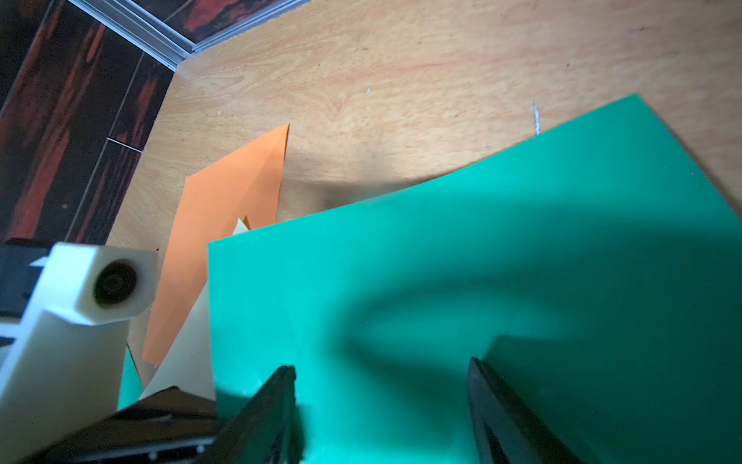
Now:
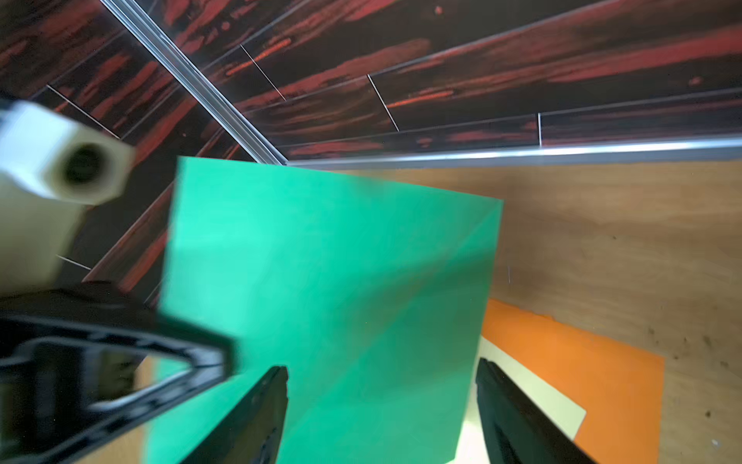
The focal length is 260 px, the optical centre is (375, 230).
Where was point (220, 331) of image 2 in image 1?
moved
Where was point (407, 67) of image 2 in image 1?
out of view
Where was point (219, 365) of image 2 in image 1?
moved
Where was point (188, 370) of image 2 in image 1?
moved
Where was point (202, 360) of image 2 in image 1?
moved
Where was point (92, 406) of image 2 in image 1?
moved
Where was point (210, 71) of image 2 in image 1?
out of view
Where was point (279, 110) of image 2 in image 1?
out of view
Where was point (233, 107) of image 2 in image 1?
out of view
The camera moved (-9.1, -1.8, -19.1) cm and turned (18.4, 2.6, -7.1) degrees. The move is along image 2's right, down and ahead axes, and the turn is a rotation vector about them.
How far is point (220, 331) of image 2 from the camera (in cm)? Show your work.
Same point in image 1: it moved, so can't triangulate
Depth ≈ 11.5 cm
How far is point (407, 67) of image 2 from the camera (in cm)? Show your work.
Same point in image 1: out of view, so can't triangulate
Depth ≈ 36.7 cm
